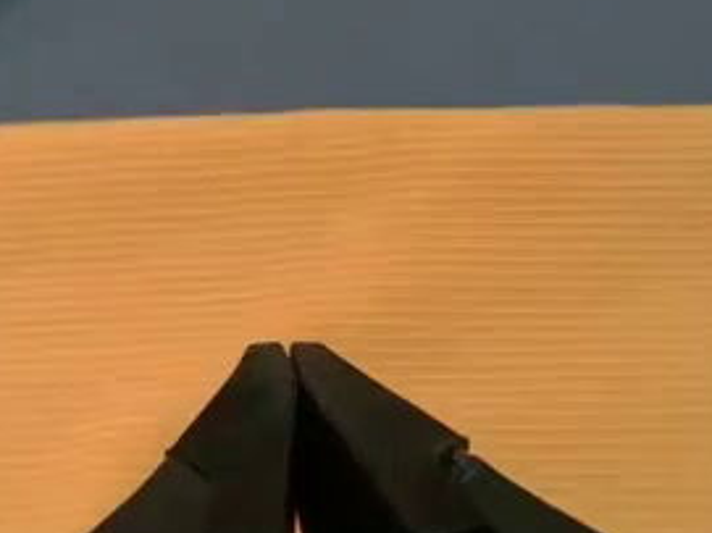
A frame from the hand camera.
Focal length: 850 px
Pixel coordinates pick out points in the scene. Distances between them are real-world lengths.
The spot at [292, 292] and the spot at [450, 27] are 10.5 cm apart.
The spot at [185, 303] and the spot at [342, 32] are 10.4 cm apart.
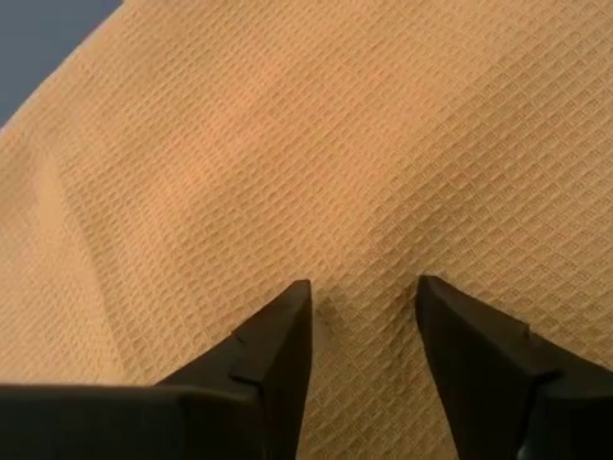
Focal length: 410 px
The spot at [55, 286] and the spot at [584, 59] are 18.0 cm apart.
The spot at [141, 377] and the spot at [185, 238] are 4.5 cm apart.
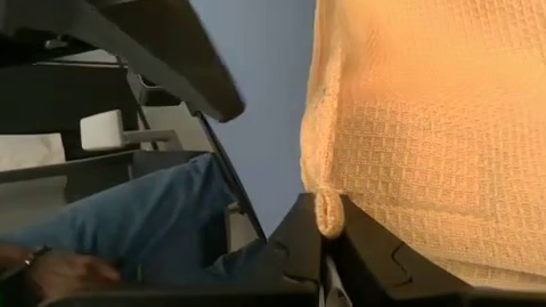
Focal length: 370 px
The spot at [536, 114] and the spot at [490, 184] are 3.3 cm apart.
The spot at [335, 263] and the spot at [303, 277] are 3.1 cm apart.
